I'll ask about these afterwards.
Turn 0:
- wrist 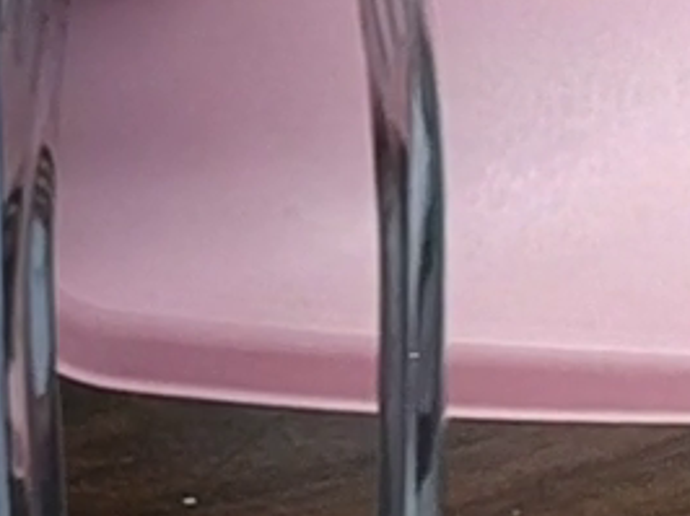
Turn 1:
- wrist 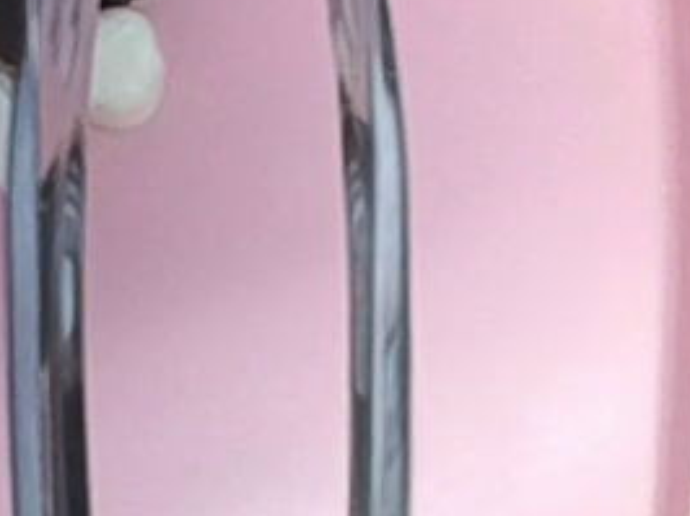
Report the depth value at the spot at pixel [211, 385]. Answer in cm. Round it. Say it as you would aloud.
Twenty-two centimetres
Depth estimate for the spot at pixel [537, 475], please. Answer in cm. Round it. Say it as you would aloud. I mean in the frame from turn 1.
Twenty-three centimetres
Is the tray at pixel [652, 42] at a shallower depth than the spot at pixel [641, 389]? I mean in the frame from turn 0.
Yep
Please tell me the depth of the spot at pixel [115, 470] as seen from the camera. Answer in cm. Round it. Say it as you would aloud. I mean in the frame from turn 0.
Eighteen centimetres
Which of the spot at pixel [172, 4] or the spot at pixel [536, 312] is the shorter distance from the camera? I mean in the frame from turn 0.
The spot at pixel [172, 4]
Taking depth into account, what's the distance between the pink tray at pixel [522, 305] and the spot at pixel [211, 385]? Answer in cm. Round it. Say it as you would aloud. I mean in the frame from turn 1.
Eight centimetres
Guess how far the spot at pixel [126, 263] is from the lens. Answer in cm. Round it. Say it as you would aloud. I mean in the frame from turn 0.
Sixteen centimetres
